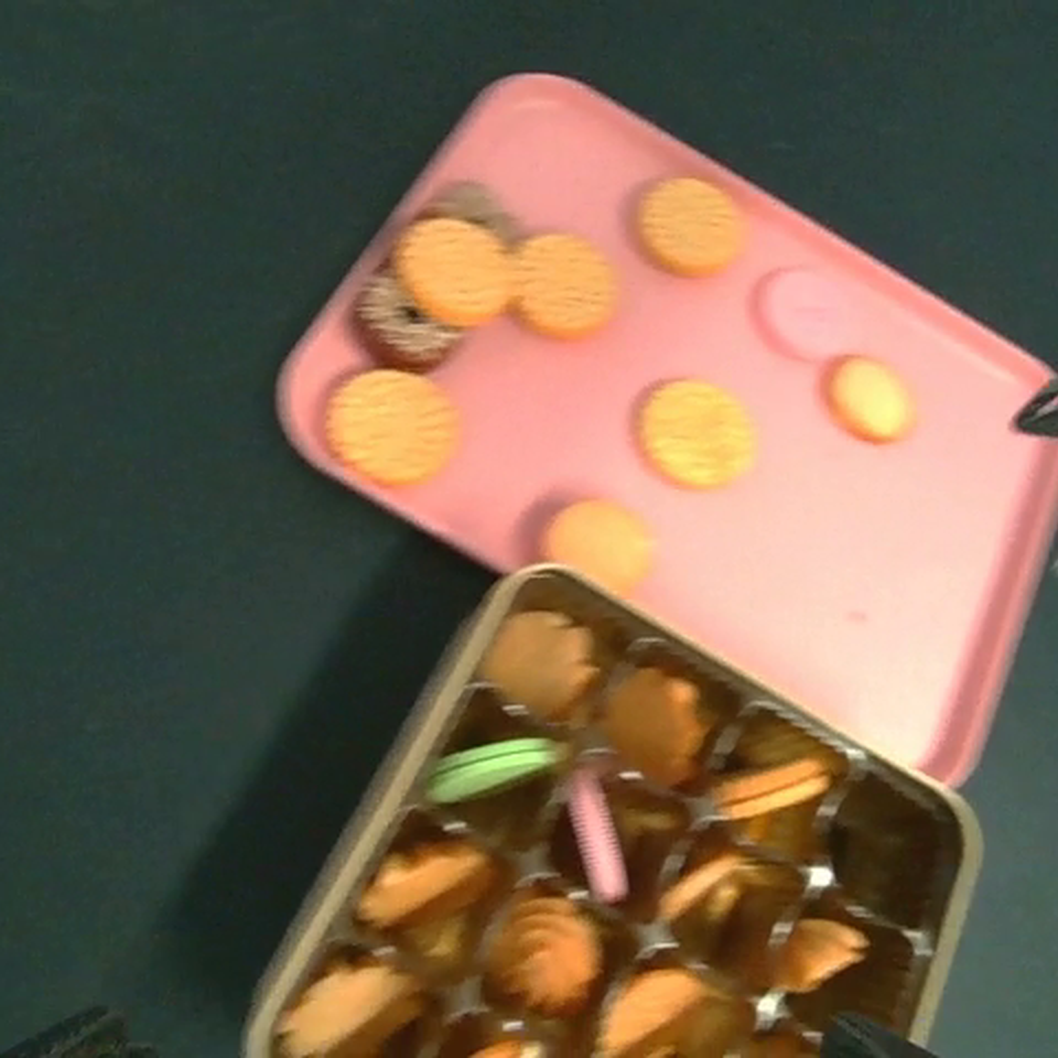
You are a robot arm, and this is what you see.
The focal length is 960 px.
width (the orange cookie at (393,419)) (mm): 49
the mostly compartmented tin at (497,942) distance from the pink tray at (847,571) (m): 0.209
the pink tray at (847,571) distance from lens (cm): 39.5
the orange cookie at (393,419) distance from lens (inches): 14.3
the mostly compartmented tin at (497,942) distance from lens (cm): 29.5
